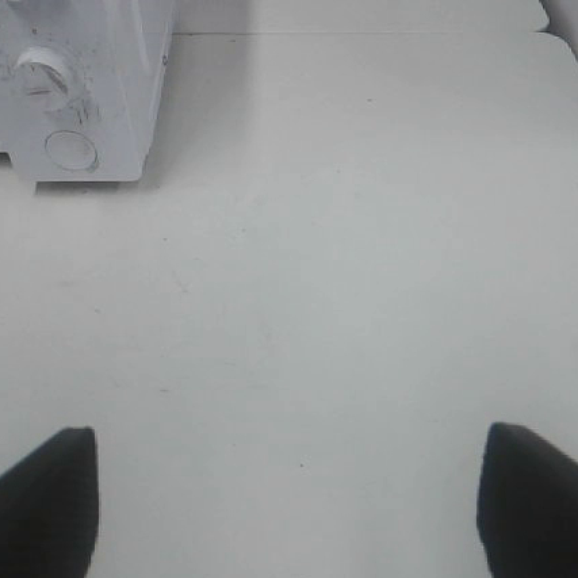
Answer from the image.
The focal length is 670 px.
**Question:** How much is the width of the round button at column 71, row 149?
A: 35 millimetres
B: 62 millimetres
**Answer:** A

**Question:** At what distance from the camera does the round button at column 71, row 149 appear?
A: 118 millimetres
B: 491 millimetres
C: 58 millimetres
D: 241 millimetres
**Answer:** B

